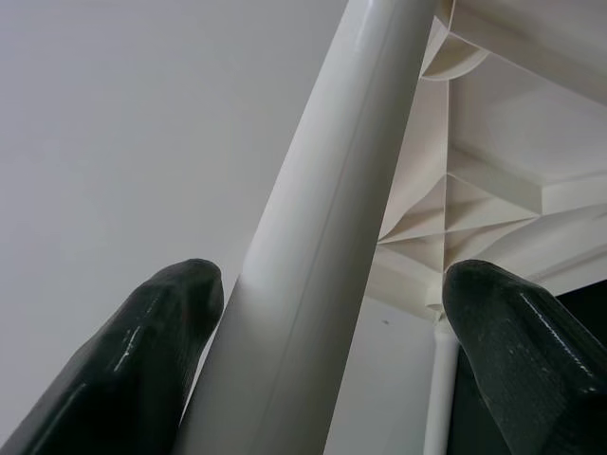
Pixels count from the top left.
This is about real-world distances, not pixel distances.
Question: Can you estimate how far the spot at pixel (x=335, y=261) is from the spot at pixel (x=208, y=335)? A rough figure will do.
Answer: 33 millimeters.

Question: What depth would a depth sensor at the camera report for the white leg tube located at (x=332, y=217)? A rough figure will do.
Answer: 91 millimeters.

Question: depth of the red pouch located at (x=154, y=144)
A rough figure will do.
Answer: I don't see a red pouch.

Question: I wonder if the spot at pixel (x=499, y=387) is further away from the camera than the spot at pixel (x=396, y=44). Answer yes or no.
Answer: No.

